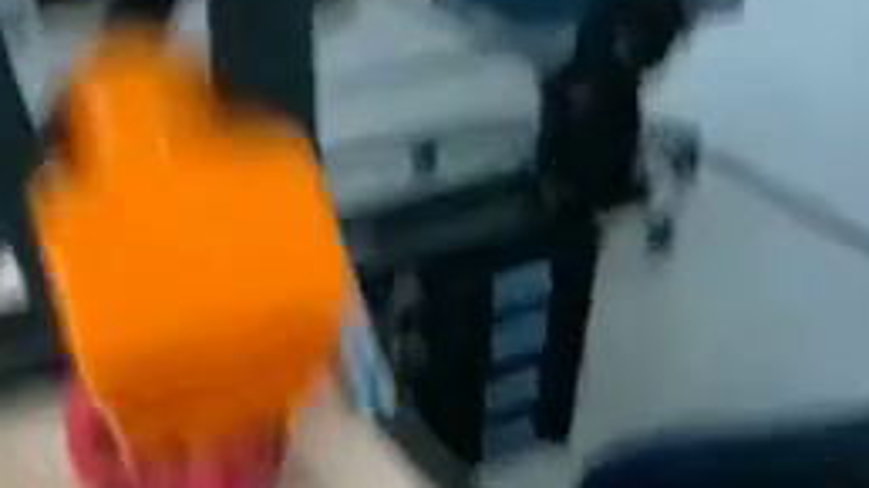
For the orange brick, the width is 3.2 cm.
The distance from the camera to the orange brick is 11.5 cm.
